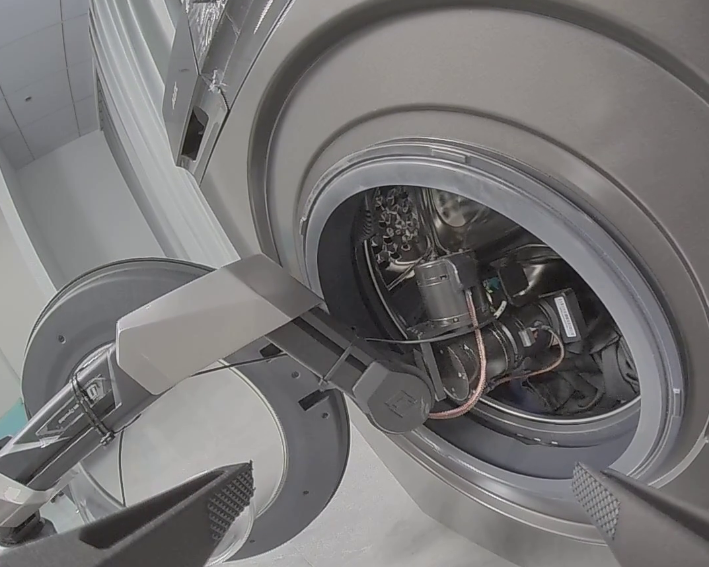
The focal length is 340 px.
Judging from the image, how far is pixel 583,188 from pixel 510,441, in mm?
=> roughly 301 mm
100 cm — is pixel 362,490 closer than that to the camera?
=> yep
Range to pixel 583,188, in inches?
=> Close to 5 in.
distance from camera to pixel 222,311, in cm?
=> It's about 24 cm away.
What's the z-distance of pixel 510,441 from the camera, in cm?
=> Roughly 32 cm.
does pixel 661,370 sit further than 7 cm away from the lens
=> yep
